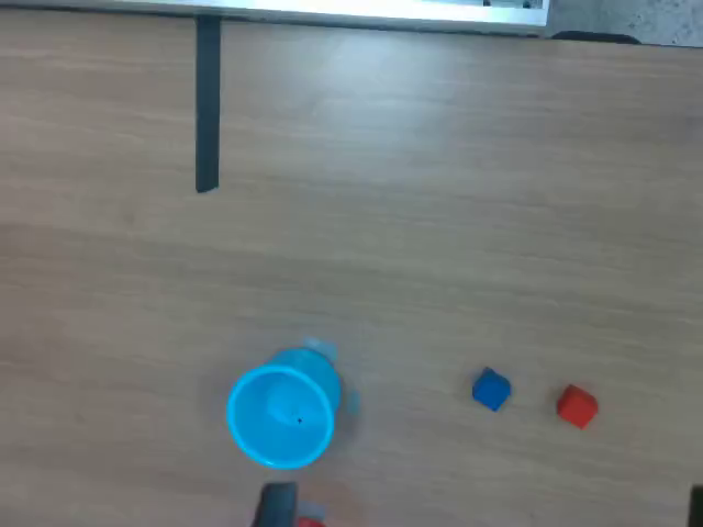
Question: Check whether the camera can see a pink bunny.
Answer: No

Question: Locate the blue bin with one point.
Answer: (x=282, y=413)

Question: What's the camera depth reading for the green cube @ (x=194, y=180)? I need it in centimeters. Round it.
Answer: The camera can't see the green cube from here.

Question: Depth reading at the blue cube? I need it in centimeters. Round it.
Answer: The depth is 61 centimetres.

